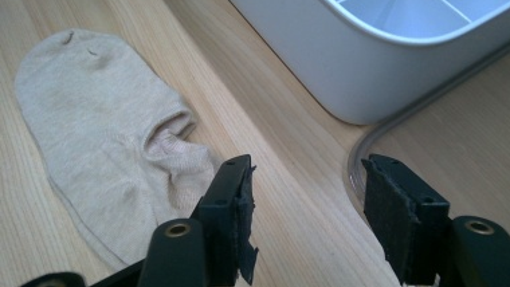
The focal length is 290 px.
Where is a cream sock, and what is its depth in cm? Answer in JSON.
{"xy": [109, 120], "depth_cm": 18.8}
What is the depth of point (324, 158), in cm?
18.4
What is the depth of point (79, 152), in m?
0.176
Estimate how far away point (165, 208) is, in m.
0.158
